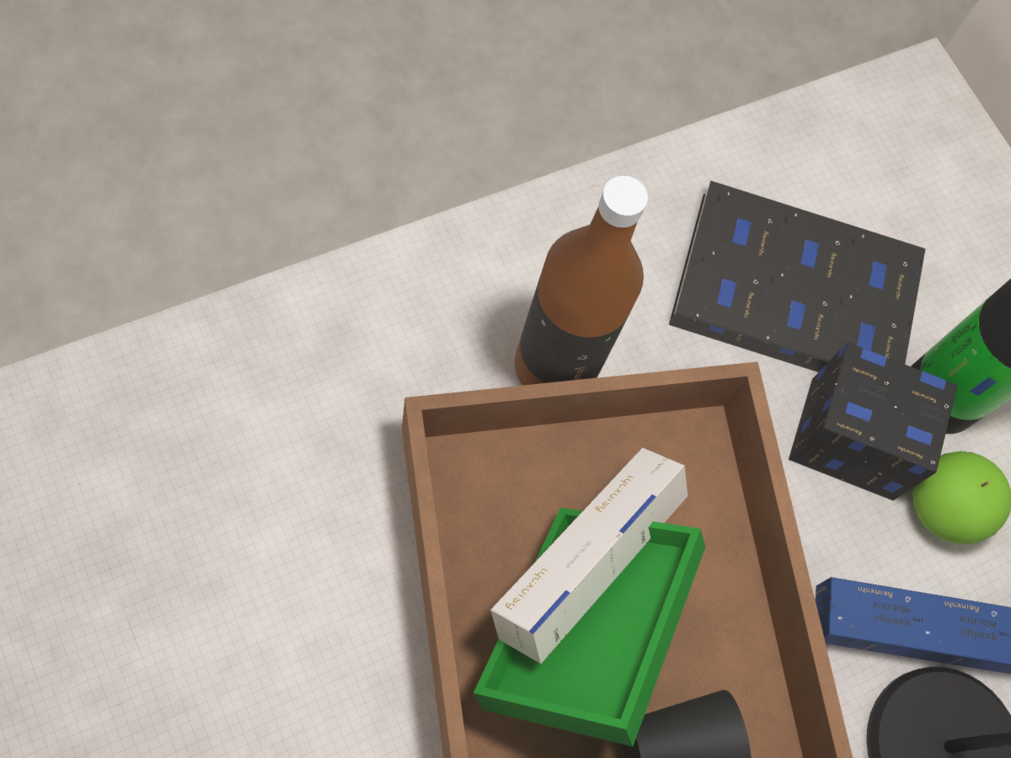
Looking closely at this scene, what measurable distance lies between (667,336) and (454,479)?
0.241 metres

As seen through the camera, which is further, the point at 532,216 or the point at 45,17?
the point at 45,17

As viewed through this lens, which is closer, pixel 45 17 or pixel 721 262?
pixel 721 262

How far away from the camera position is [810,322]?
3.602 feet

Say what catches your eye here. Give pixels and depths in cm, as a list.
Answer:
- bottle (585, 292): 88.1 cm
- box (874, 422): 100.0 cm

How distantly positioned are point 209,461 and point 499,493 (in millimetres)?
245

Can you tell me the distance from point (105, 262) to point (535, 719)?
3.862 ft

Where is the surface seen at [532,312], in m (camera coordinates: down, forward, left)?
(-0.053, 0.970, -0.021)

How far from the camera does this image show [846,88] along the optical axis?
1.230 m

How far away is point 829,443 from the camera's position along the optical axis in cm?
101.5

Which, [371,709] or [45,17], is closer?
[371,709]

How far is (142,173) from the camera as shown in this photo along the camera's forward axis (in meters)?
1.861

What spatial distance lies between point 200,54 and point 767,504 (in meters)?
1.339

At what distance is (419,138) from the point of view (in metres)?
1.939

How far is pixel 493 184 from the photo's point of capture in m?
1.924

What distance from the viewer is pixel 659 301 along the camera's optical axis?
1118mm

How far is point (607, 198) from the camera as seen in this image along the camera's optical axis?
802 mm

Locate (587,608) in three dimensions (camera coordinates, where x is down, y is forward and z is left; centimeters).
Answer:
(17.7, 93.5, -6.3)
